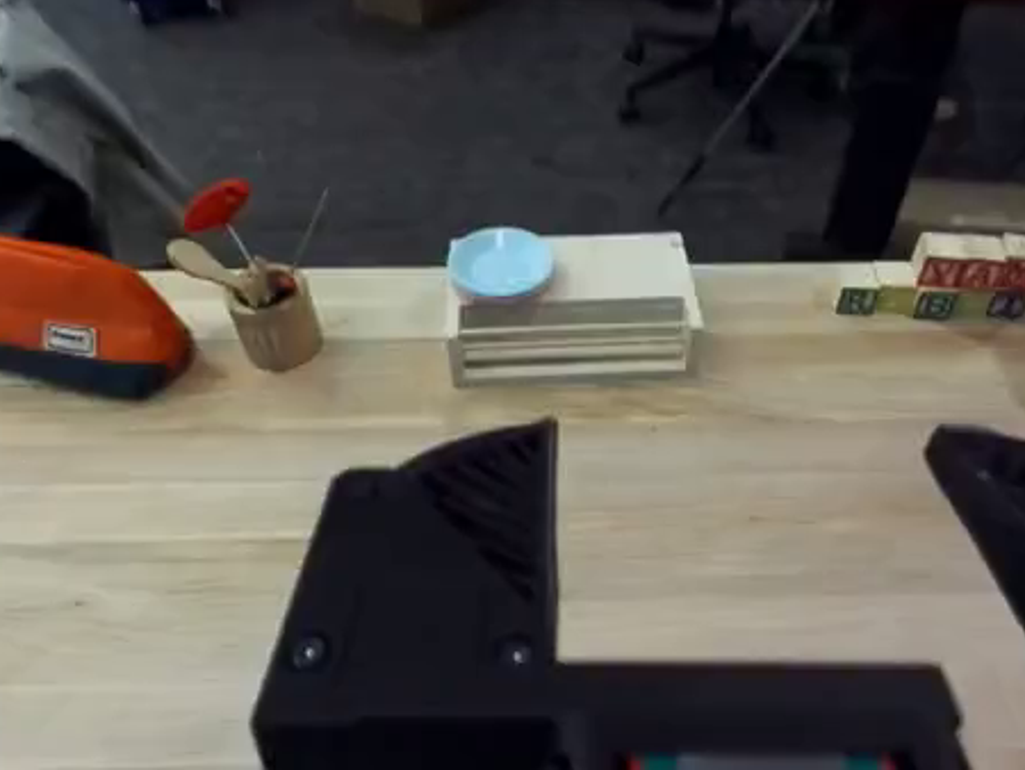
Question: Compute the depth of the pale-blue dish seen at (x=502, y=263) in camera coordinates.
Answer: 624 mm.

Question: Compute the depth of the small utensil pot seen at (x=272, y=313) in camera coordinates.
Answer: 602 mm.

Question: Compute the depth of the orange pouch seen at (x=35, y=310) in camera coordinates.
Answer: 595 mm.

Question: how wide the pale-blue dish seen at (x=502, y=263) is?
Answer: 79 mm.

